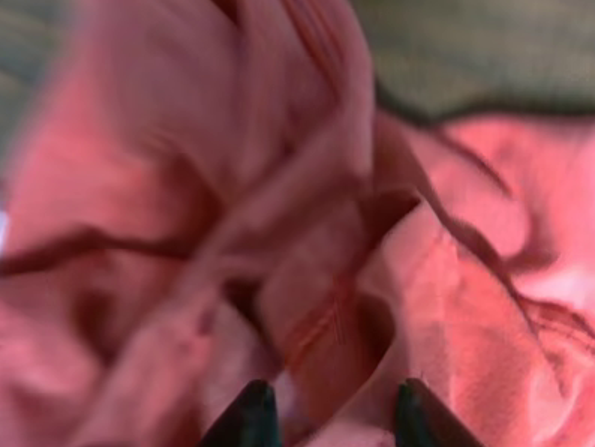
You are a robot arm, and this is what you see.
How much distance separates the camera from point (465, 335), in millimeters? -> 145 mm
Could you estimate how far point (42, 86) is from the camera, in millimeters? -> 149 mm
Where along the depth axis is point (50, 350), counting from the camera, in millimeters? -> 146 mm
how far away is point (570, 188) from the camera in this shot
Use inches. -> 6.0 in
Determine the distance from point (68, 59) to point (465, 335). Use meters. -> 0.143 m
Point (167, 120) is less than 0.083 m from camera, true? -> No
